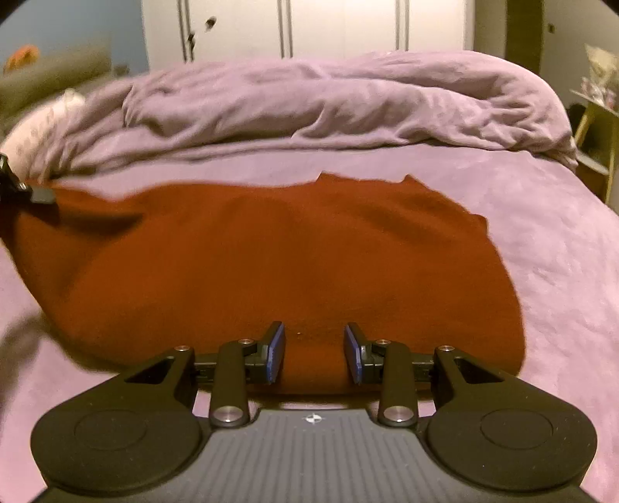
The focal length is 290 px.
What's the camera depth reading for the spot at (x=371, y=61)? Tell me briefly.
About 57.7 cm.
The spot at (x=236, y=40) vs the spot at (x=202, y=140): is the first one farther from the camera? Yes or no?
Yes
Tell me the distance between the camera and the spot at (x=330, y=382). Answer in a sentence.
Its depth is about 12.7 cm.
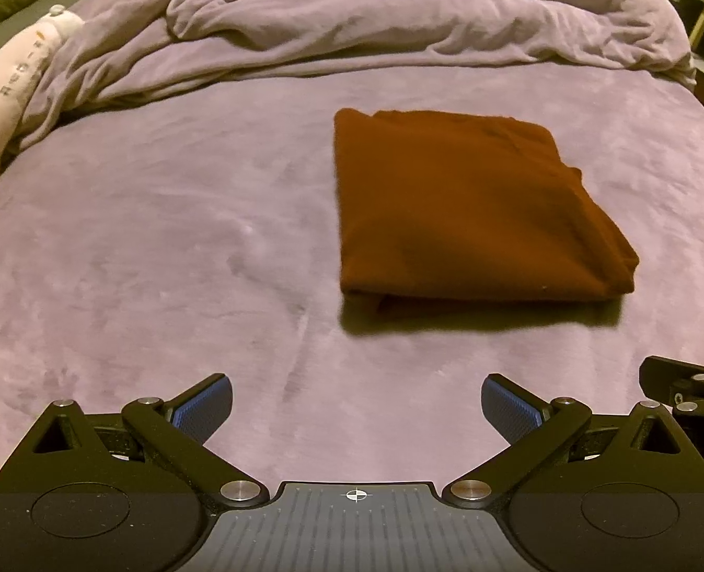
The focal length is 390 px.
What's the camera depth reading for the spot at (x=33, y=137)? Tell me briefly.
About 56.5 cm.
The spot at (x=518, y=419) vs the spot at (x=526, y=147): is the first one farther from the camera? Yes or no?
No
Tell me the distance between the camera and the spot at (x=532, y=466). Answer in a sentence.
Its depth is about 6.6 cm.
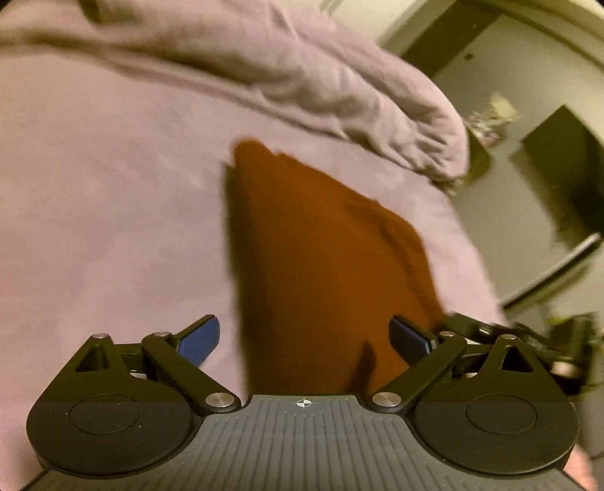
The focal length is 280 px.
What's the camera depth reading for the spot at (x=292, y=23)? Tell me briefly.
About 45.0 cm.
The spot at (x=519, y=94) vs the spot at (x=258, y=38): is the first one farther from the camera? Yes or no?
Yes
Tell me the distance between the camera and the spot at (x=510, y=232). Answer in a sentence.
Its depth is about 157.8 cm.
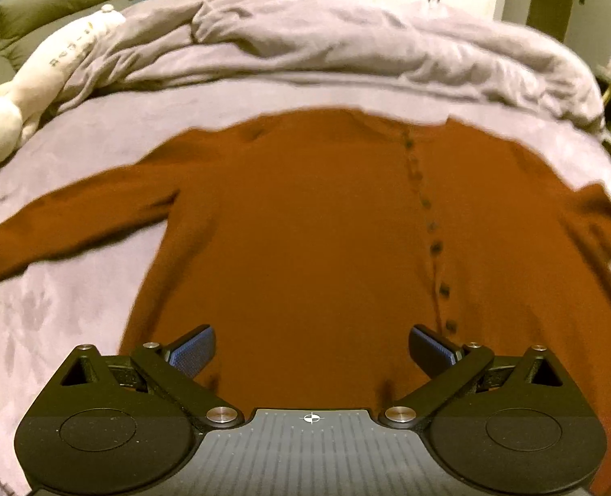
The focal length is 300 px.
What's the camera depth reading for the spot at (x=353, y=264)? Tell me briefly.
About 23.1 cm.
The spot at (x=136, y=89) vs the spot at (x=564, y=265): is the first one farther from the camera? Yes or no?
Yes
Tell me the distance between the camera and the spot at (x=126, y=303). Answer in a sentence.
Its depth is about 22.0 cm.
